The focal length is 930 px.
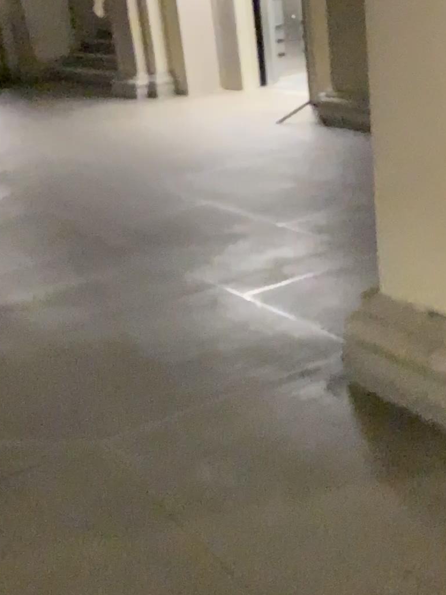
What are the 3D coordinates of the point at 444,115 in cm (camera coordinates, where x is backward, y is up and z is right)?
(-242, 47, 57)

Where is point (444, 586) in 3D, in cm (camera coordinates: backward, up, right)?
(-195, -62, 47)

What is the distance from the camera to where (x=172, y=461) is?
2.62m

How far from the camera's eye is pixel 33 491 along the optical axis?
2.55m

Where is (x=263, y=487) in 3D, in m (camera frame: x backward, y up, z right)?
(-2.43, -0.50, 0.11)

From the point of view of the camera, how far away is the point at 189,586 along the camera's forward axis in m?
2.07

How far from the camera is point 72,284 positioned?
4269mm

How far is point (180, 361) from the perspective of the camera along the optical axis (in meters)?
3.28

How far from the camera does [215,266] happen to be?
426 centimetres

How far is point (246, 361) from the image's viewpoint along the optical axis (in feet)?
10.5

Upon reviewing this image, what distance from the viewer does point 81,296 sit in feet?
13.4

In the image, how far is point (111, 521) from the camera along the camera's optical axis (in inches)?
92.9
